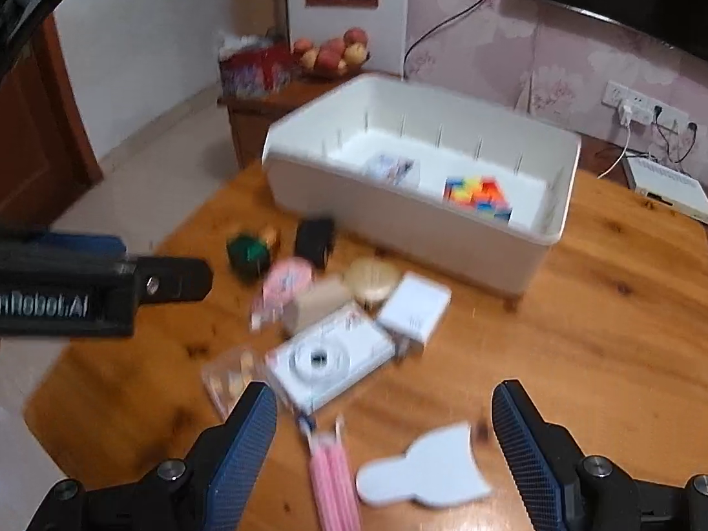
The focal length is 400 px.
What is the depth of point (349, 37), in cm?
113.2
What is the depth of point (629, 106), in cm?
107.8
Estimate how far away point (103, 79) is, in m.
1.42
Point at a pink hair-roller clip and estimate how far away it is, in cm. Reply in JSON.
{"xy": [327, 464], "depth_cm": 23.7}
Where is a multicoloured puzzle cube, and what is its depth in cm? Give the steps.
Pixel: (482, 193)
Edges: (446, 182), (507, 202)
Size in the image = √((507 - 446)² + (202 - 182)²) = 64 px
Real size ≈ 6.4 cm
Distance from the camera = focal length × real size / size in the image = 400 × 6.4 / 64 = 40.0 cm
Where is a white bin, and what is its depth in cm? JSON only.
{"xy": [457, 245], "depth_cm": 34.1}
